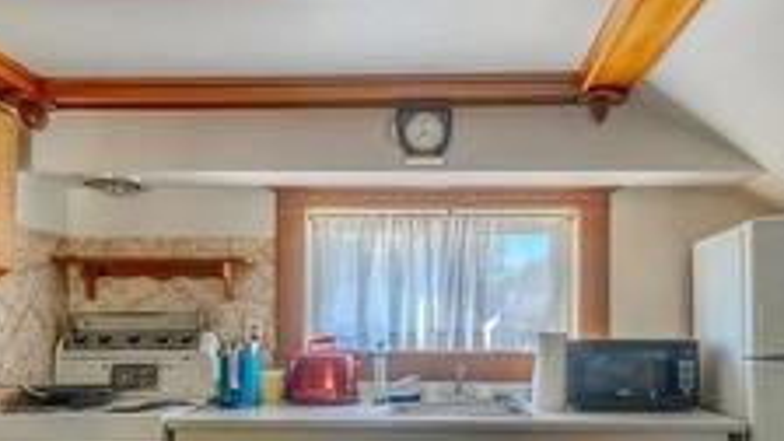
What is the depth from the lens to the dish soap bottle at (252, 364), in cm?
303.3
